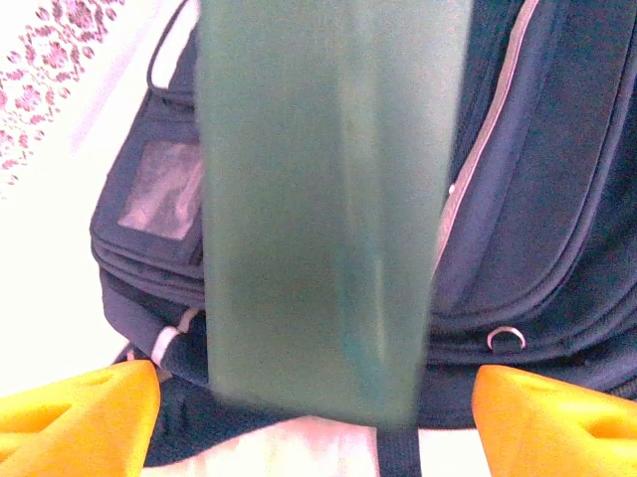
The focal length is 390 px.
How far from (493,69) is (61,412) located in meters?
0.218

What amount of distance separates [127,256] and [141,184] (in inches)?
2.51

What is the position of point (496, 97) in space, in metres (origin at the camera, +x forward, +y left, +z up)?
(0.183, -0.087, 0.068)

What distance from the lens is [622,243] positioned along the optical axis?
142mm

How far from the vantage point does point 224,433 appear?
26.0 centimetres

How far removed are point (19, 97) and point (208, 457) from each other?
430 mm

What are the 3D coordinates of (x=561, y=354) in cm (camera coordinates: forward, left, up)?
(14.1, -9.1, -4.1)

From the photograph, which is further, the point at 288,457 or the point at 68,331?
the point at 68,331

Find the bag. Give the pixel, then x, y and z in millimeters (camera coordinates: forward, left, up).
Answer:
(558, 198), at (151, -96, 17)

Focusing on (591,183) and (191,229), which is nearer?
(591,183)

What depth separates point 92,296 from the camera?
381mm

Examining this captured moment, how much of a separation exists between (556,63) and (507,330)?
129 mm

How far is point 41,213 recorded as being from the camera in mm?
469

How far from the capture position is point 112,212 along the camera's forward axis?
314 millimetres

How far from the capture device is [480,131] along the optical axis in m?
0.179

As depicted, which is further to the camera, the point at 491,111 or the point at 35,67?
the point at 35,67

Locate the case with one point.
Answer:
(318, 198)

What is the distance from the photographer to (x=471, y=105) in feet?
0.625

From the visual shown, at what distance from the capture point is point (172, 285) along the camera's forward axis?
0.264m
